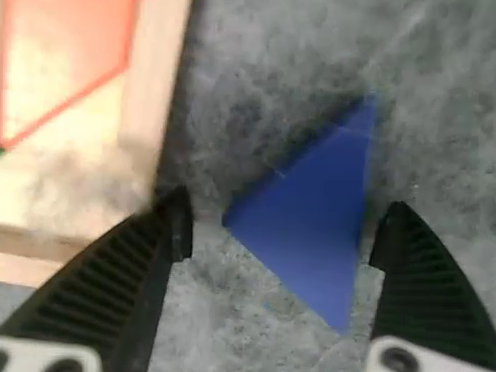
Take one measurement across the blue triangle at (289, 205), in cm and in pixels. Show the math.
Physical span ≈ 3.3 cm
Edge pixels: (236, 197), (363, 216)
Span in pixels = √((363 − 236)² + (216 − 197)²) = 128 px
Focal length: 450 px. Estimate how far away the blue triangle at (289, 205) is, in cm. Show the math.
Distance from the camera = focal length × physical span / span in pixels = 450 × 3.3 / 128 = 11.6 cm
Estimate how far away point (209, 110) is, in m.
0.112
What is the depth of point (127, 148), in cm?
10.8
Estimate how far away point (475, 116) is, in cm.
11.2
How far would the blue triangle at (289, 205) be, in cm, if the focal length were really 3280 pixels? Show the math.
Distance from the camera = focal length × physical span / span in pixels = 3280 × 3.3 / 128 = 84.6 cm
